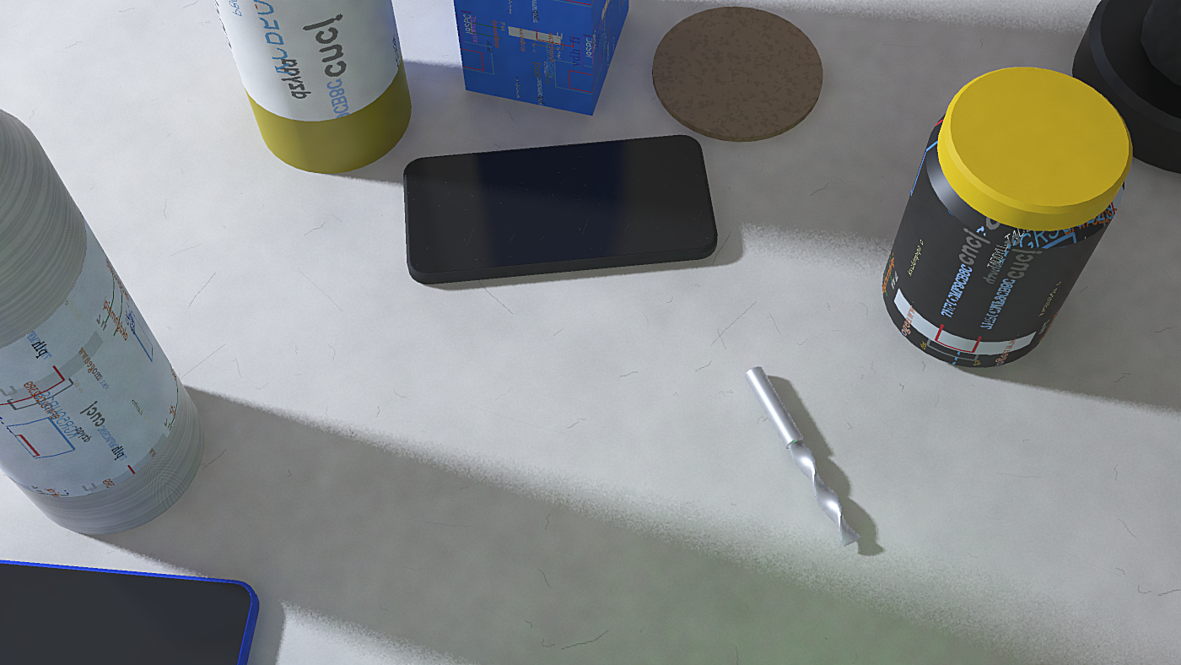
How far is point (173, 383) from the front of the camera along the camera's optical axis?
530 mm

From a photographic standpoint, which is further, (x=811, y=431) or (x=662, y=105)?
(x=662, y=105)

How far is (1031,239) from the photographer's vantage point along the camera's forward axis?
0.496 meters

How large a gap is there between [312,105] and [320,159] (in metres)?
0.041

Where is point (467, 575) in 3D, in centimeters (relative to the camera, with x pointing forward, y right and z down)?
(53.9, -5.0, 9.9)

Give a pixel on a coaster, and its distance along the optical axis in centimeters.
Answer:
(737, 73), 66.5 centimeters

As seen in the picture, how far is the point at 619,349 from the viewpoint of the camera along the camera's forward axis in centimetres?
59.1

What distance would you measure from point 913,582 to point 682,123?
0.251 metres

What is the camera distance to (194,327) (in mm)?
598

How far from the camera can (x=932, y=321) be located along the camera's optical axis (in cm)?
56.1

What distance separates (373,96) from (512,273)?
0.342ft

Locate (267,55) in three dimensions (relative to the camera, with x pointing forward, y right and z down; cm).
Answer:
(57.1, -13.9, -12.0)

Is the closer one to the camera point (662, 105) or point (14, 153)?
point (14, 153)

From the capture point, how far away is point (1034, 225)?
0.489 meters

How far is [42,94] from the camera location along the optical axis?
66.8cm

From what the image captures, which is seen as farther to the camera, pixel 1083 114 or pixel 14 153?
pixel 1083 114

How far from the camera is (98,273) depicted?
1.475 feet

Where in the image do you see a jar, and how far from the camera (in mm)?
(1005,214), 489 mm

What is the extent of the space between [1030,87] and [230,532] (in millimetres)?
367
